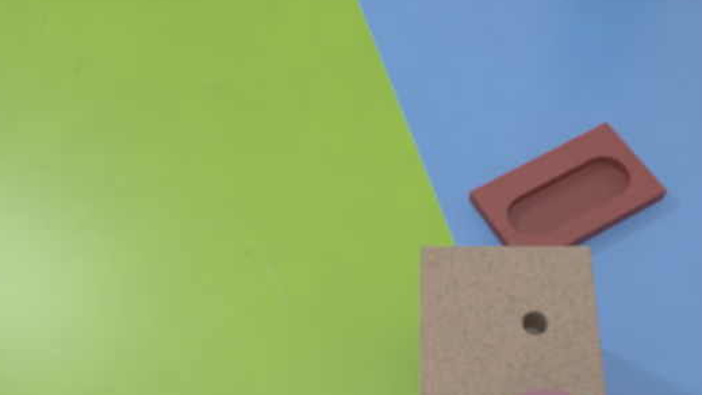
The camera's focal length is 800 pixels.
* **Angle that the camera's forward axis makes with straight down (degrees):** 33
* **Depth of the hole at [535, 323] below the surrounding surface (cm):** 1.3
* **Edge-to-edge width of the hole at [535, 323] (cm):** 0.9
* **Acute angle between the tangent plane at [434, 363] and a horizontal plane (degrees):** 0
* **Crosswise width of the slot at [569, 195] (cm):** 2.3
